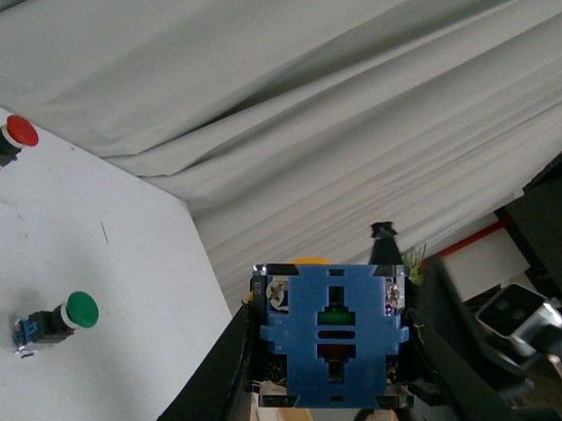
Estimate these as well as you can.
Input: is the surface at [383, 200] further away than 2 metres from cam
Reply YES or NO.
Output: NO.
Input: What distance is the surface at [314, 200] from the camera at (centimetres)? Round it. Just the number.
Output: 113
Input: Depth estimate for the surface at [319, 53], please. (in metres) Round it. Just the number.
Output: 0.68
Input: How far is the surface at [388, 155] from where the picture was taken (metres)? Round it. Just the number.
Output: 1.07
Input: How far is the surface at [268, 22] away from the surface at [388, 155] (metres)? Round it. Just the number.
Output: 0.59
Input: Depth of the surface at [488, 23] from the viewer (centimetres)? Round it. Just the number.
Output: 75
